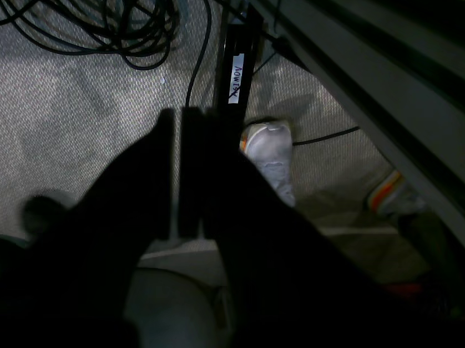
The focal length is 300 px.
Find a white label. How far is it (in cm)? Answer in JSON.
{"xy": [237, 63], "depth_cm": 60.1}
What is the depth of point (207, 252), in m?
1.186
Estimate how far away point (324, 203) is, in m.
0.974
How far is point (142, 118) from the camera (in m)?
0.739
